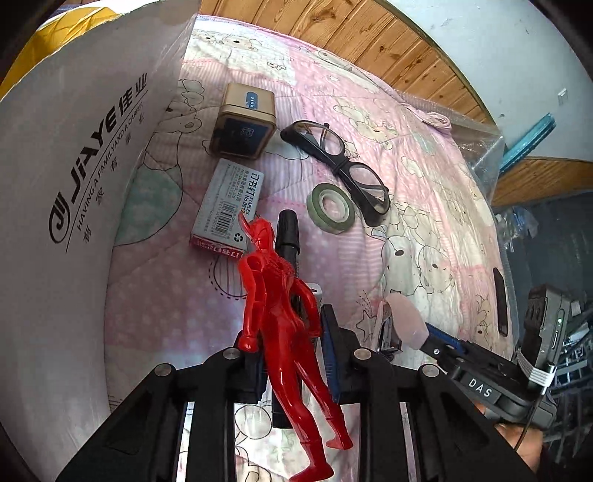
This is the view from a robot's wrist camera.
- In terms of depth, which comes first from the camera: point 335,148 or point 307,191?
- point 307,191
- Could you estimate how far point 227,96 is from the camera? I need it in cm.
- approximately 14.6 cm
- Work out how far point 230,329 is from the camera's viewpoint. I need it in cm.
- approximately 13.4 cm
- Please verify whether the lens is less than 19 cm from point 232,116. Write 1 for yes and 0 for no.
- 1
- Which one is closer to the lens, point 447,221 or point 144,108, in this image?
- point 144,108
